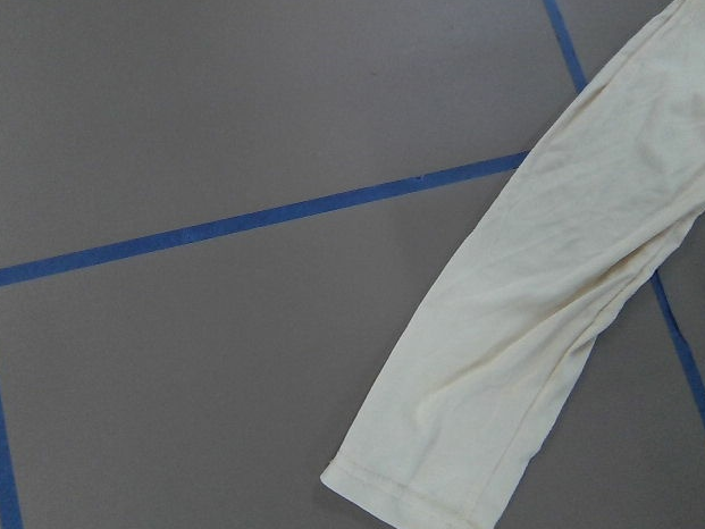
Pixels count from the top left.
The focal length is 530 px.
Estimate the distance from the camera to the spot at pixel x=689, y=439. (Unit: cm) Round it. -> 32
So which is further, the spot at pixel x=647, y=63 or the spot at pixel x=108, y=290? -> spot at pixel x=647, y=63
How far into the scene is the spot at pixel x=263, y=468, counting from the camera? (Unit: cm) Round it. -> 29
